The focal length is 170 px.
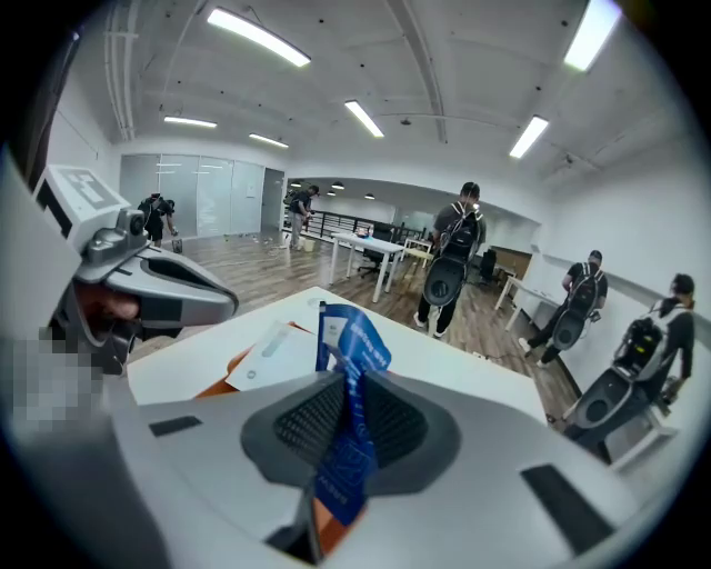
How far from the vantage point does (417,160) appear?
342.1 cm

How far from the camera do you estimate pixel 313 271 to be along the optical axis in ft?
9.369

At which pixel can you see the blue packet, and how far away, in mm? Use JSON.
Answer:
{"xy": [351, 340], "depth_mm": 107}

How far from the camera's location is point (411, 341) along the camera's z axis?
1.407ft

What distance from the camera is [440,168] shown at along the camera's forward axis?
3249 mm

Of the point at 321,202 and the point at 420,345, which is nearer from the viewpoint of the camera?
the point at 420,345

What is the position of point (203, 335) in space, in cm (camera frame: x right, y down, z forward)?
(-34.6, 10.5, 29.2)

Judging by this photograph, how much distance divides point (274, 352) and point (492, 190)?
470.5 cm

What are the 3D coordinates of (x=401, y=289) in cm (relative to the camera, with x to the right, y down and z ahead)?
(74.3, 2.0, 276.1)

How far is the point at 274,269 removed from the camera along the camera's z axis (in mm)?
2660

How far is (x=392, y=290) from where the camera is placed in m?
2.633

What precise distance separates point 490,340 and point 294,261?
345.7 centimetres

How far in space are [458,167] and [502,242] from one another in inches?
106.68

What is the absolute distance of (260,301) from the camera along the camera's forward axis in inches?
69.14

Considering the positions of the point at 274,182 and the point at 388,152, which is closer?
the point at 388,152

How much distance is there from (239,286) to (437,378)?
7.836 ft

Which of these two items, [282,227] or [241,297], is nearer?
[241,297]

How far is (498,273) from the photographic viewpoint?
13.435 ft
